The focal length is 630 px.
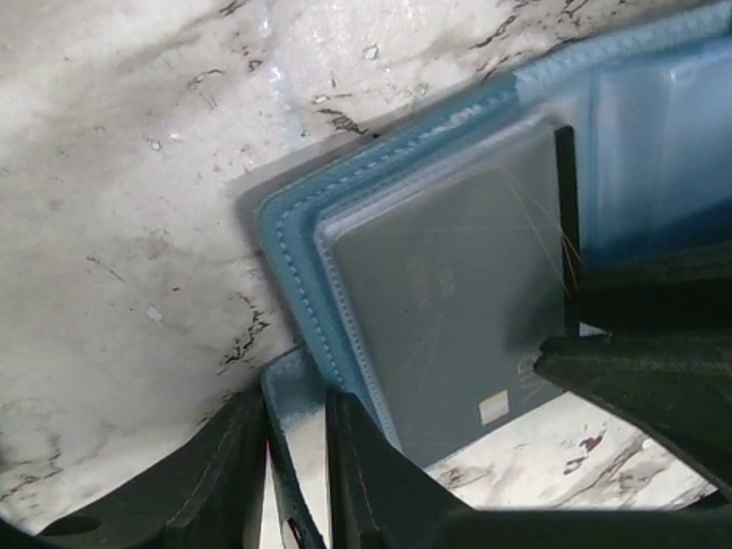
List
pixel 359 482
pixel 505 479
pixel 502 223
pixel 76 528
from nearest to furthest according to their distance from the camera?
pixel 76 528
pixel 359 482
pixel 502 223
pixel 505 479

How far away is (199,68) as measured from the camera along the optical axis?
104 mm

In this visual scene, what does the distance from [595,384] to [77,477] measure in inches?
4.78

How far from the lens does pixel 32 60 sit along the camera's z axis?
0.093 metres

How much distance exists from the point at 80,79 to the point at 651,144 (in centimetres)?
11.7

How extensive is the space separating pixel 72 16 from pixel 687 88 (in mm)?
120

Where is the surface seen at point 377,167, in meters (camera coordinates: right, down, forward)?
(0.002, -0.020, 0.123)

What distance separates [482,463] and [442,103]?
0.411 feet

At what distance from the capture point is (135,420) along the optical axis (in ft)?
0.449

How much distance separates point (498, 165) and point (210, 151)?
0.189 feet

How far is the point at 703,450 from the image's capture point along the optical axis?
14.3 cm

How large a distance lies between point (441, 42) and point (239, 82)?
0.038 meters

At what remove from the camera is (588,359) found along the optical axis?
0.141 meters

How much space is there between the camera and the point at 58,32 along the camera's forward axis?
0.305ft

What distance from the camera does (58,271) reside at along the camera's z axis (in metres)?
0.112

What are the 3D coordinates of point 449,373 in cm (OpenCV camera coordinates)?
(2.0, 2.5, 15.6)

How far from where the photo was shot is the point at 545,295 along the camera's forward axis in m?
0.154

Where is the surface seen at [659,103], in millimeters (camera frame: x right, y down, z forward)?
(62, -36, 139)

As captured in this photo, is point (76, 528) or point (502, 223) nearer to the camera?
point (76, 528)

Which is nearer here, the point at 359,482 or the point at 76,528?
the point at 76,528

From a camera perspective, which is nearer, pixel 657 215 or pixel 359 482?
pixel 359 482

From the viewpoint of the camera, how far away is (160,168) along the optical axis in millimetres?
110

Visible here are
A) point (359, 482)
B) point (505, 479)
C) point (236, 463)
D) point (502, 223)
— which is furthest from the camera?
point (505, 479)
